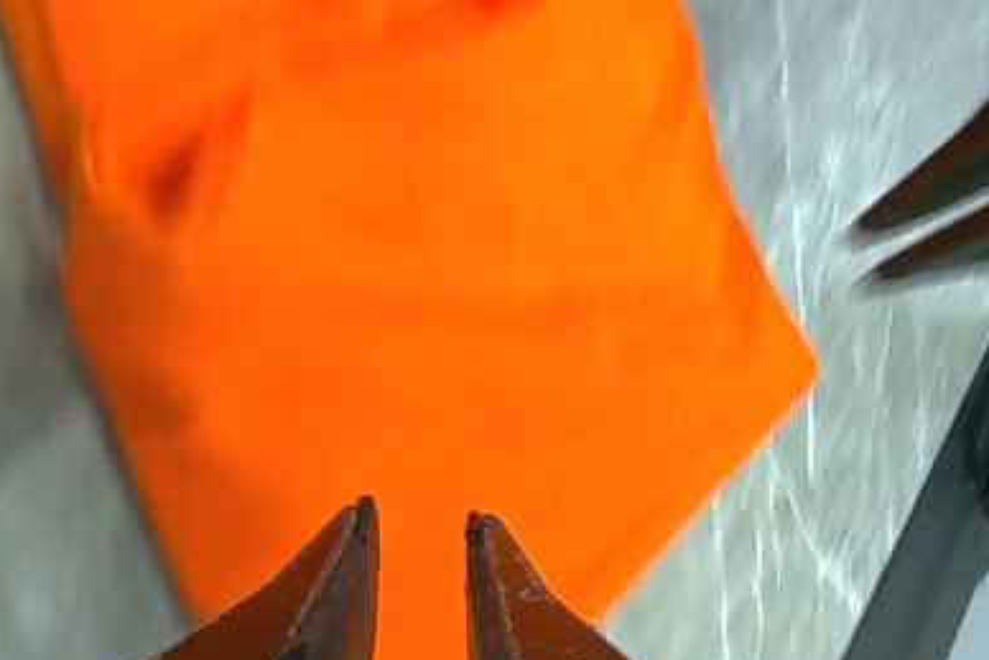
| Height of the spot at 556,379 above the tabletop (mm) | 17 |
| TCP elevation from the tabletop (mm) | 82 |
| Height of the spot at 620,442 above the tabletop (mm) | 17 |
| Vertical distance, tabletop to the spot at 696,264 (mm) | 21 |
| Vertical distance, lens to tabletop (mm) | 187 |
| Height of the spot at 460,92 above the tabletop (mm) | 16 |
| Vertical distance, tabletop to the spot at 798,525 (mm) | 0 |
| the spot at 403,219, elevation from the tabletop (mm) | 16 |
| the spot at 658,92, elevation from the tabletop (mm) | 20 |
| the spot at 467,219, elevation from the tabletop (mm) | 16 |
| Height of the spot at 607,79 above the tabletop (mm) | 18 |
